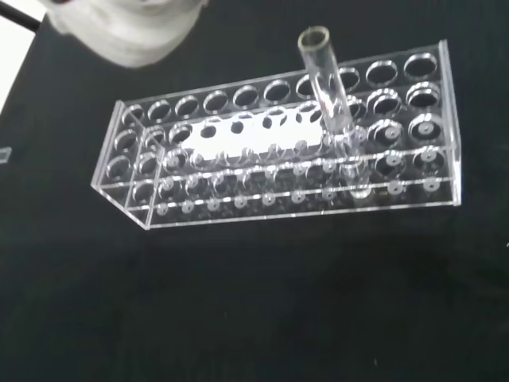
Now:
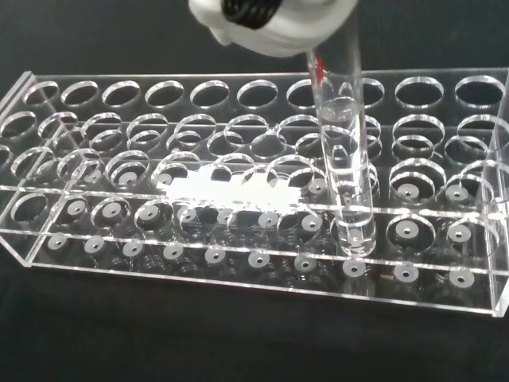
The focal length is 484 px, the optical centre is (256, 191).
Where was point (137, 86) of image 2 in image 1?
[196, 99]
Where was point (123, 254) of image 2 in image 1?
[208, 210]
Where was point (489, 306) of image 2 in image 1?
[451, 199]
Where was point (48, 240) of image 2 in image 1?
[156, 211]
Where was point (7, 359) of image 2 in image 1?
[154, 287]
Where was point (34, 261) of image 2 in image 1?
[151, 224]
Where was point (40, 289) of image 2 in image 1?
[160, 242]
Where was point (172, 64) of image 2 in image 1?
[204, 61]
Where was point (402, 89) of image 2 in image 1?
[370, 72]
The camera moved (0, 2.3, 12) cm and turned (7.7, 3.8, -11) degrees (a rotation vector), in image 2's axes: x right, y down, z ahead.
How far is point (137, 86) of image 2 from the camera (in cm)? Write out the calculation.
Same point in image 1: (196, 99)
Lens distortion: small
Without the rotation = (196, 99) rotated by (-7.7, -3.8, 11) degrees = (177, 152)
Parallax in y = 152 − 86 = 66 px
Pixels from centre = 152 − 191 = -39 px
Depth = (focal length × move down − pixels from centre × move ahead) / parallax = (484 × 2.3 − (-39) × 12) / 66 = (1113.2 − (-468)) / 66 = 1581.2 / 66 = 24.0 cm
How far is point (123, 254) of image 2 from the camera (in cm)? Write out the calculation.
Same point in image 1: (208, 210)
Lens distortion: small
Without the rotation = (208, 210) rotated by (-7.7, -3.8, 11) degrees = (165, 263)
Parallax in x = 165 − 123 = 42 px
Pixels from centre = 165 − 256 = -91 px
Depth = (focal length × move right − pixels from centre × move ahead) / parallax = (484 × 0 − (-91) × 12) / 42 = (0 − (-1092)) / 42 = 1092 / 42 = 26.0 cm
